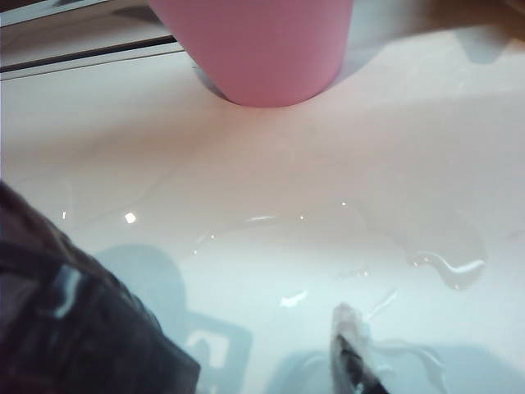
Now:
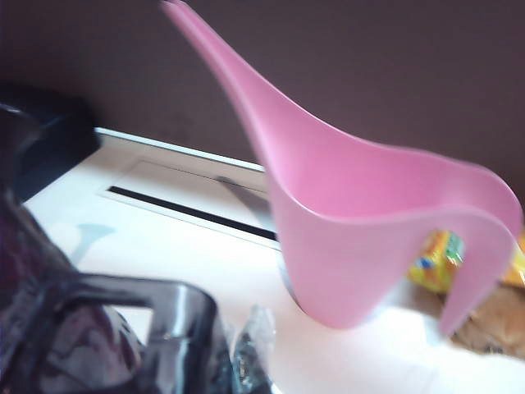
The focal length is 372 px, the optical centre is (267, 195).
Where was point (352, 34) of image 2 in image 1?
out of view
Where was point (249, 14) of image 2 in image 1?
out of view
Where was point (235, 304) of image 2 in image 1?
[122, 132]
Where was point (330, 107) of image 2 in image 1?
out of view
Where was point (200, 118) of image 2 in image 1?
out of view
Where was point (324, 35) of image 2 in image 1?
out of view
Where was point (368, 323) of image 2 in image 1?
[350, 77]
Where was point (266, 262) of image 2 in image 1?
[173, 67]
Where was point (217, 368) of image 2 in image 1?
on the gripper
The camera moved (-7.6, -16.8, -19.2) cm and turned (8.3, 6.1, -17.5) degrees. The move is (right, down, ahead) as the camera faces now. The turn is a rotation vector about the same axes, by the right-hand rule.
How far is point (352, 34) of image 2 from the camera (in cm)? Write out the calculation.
Same point in image 1: out of view, so can't triangulate
Depth by eye ≈ 42.9 cm
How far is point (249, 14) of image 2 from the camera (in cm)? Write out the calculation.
Same point in image 1: out of view, so can't triangulate
Depth by eye ≈ 46.3 cm
